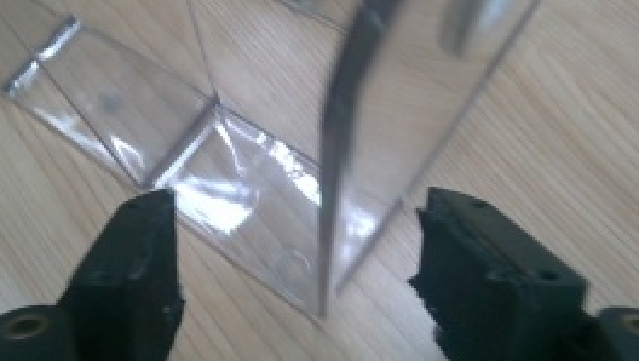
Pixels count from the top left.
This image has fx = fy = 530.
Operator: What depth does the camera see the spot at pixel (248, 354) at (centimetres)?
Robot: 16.8cm
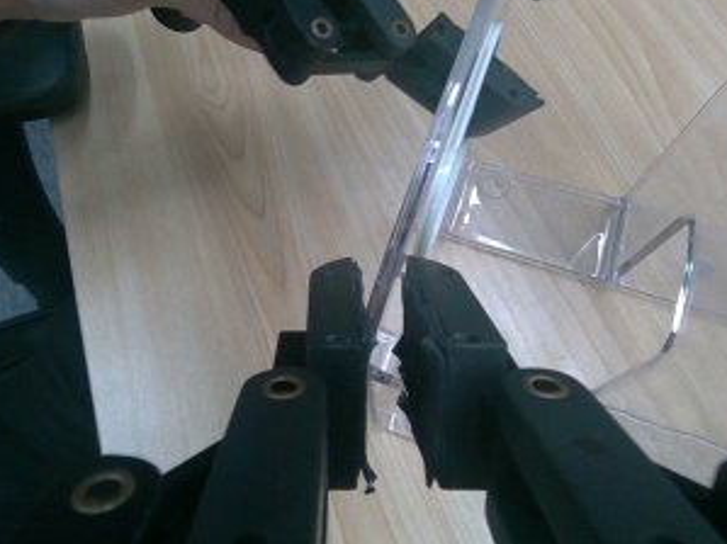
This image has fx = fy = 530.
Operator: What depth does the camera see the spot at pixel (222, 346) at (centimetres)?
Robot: 24.3cm
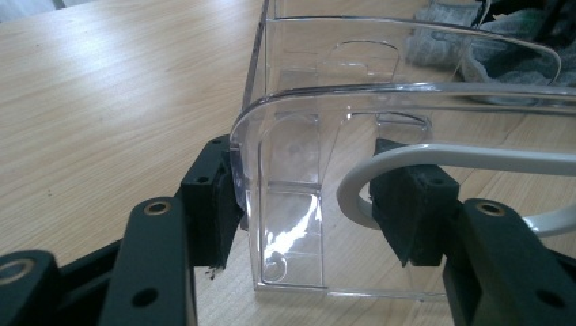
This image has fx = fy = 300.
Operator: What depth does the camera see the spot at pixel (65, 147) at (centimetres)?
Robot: 23.4cm
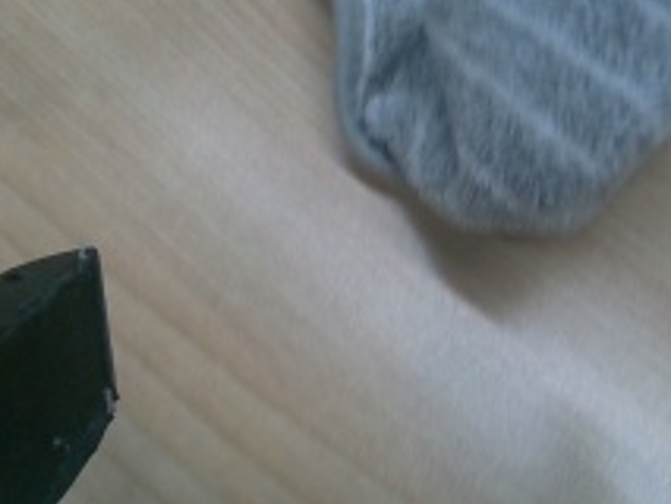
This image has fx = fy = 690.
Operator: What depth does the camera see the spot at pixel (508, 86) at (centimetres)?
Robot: 13.9cm
